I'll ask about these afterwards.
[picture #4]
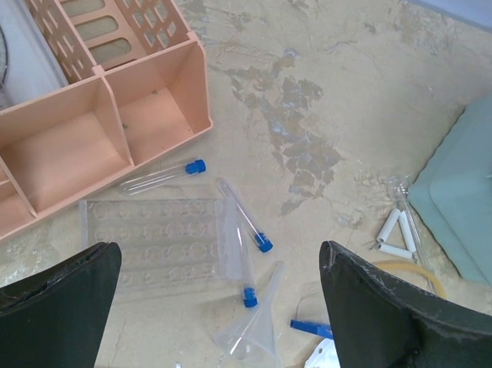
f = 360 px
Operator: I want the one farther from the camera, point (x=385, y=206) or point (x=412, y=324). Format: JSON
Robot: {"value": "point (x=385, y=206)"}
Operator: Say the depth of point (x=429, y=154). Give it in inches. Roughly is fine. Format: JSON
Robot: {"value_in": 21}
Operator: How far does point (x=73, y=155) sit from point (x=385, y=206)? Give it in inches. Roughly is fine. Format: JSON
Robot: {"value_in": 15}
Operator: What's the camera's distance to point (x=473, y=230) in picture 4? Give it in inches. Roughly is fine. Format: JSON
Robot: {"value_in": 17}
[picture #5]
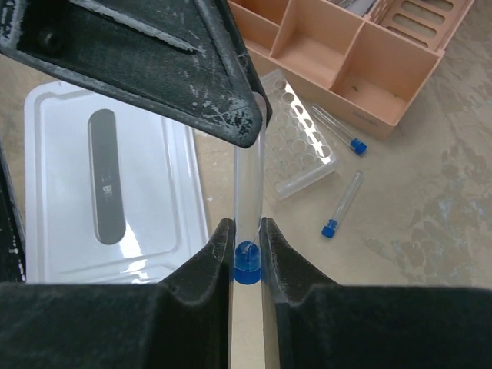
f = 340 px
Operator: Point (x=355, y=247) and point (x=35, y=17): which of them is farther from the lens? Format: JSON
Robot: {"value": "point (x=355, y=247)"}
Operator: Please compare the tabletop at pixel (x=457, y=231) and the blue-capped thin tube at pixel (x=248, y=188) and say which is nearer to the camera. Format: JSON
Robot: {"value": "blue-capped thin tube"}
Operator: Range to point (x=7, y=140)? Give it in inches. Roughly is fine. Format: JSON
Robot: {"value_in": 17}
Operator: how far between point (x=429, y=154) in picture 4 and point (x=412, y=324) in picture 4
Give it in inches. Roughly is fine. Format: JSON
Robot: {"value_in": 20}
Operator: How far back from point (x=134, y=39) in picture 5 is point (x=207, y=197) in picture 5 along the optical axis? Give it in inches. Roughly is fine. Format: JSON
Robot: {"value_in": 11}
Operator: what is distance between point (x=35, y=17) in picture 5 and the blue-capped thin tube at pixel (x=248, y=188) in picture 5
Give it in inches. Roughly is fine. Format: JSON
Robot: {"value_in": 4}
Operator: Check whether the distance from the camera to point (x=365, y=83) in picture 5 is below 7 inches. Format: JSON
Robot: {"value": false}
